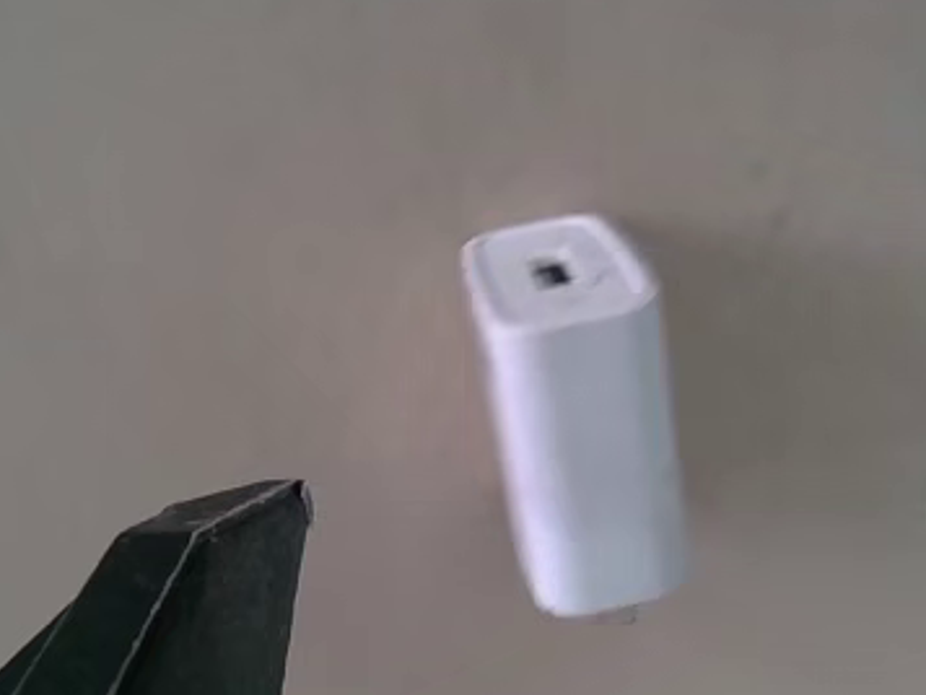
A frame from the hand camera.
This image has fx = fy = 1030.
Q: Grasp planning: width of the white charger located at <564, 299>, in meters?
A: Close to 0.021 meters.
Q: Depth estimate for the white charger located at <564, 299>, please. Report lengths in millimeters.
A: It's roughly 119 millimeters from the lens.
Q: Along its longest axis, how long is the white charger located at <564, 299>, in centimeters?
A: Roughly 5.0 centimeters at its longest.
